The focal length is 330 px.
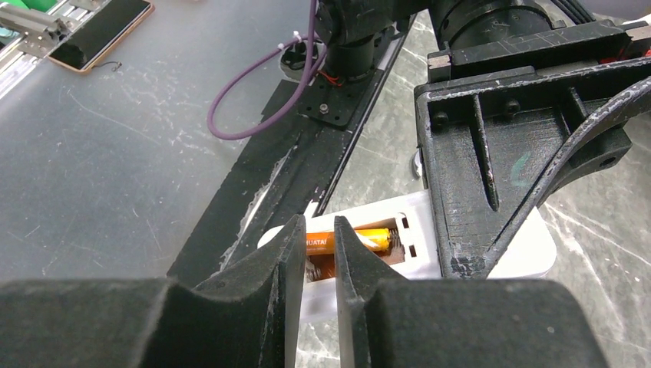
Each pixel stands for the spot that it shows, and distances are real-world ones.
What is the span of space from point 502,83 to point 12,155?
577 millimetres

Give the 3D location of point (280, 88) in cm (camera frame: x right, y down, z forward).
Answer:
(-7.0, -13.0, 46.0)

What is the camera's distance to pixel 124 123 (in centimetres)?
45.0

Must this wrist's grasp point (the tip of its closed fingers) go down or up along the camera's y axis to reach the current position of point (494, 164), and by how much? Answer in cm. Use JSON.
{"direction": "up", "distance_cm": 2.6}

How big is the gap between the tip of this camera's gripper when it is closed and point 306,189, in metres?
0.24

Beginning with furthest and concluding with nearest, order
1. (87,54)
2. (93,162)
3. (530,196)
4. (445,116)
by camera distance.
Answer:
(87,54) > (93,162) > (445,116) > (530,196)

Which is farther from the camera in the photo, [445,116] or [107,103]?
[107,103]

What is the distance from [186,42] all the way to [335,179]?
1.100 ft

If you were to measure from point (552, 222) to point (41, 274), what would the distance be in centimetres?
56.3

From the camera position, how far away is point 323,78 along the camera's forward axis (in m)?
0.45

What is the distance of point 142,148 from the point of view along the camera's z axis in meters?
0.43

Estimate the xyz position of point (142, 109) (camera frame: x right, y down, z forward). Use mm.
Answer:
(-262, -102, 459)

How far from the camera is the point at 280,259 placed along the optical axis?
0.306ft

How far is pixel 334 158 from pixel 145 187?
0.762ft

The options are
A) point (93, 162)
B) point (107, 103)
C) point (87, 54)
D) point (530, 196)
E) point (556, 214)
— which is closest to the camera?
point (530, 196)

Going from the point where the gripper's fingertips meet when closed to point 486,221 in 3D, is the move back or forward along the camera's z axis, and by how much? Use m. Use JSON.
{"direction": "back", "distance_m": 0.019}

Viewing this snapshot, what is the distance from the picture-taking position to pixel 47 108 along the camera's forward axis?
0.47 meters

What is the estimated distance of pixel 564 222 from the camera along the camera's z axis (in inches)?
14.22

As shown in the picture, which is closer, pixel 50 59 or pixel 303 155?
pixel 303 155

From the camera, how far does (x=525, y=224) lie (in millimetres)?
138

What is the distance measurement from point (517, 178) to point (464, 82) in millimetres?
47

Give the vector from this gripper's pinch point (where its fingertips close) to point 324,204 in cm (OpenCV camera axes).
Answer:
(-0.3, 0.6, 23.6)

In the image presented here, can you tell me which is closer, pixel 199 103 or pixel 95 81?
pixel 199 103

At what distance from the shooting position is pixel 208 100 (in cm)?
45.9

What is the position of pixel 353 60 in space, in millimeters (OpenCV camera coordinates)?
(28, -154, 417)

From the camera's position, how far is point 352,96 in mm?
443

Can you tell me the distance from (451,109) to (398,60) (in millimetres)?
365
